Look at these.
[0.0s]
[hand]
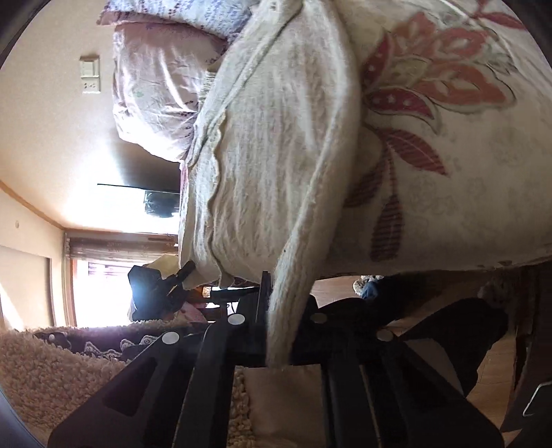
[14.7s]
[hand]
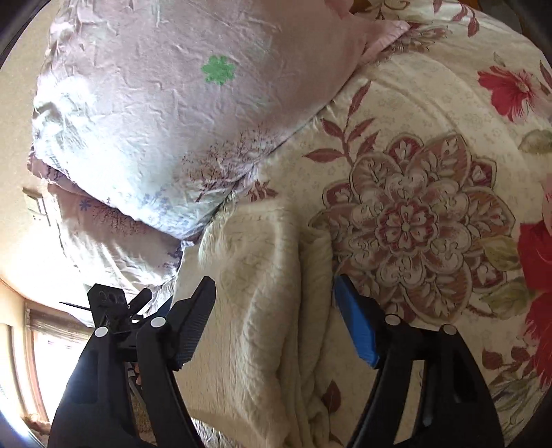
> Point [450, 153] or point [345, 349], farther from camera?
Point [345, 349]
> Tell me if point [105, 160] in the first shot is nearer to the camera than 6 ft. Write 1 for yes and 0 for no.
1
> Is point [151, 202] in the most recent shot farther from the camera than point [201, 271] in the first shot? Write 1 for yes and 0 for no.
0
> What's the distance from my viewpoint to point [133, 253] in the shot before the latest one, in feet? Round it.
11 ft
